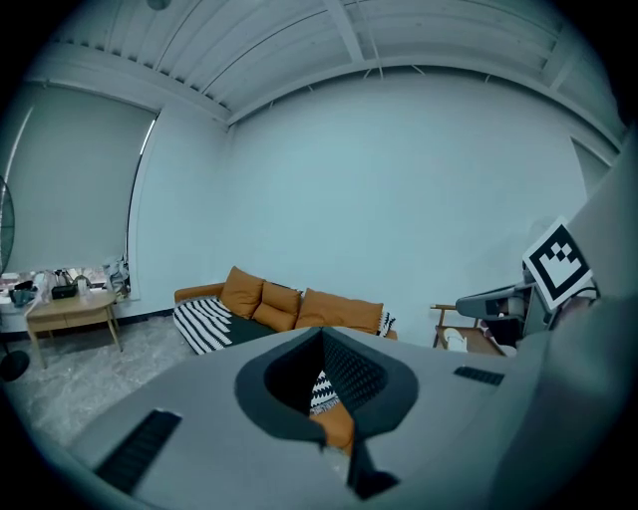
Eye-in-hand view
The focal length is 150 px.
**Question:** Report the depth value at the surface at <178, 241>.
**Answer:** 138.1 cm.

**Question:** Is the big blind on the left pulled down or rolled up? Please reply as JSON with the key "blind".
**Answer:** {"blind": "pulled down"}

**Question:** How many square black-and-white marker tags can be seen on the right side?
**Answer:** Just one

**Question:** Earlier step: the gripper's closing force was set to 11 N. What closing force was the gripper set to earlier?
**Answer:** 11 N

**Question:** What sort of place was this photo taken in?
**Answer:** A living room or lounge area

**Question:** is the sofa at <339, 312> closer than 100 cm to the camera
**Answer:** Yes.

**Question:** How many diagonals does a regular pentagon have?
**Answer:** A regular pentagon has five diagonals.

